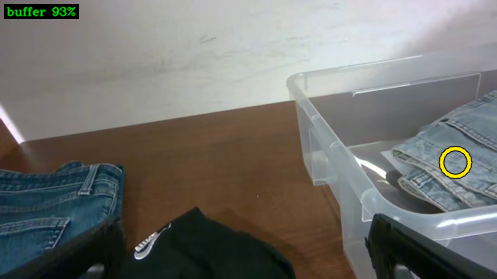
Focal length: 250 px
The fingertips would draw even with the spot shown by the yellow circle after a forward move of 0.181 metres.
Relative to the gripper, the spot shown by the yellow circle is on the right.
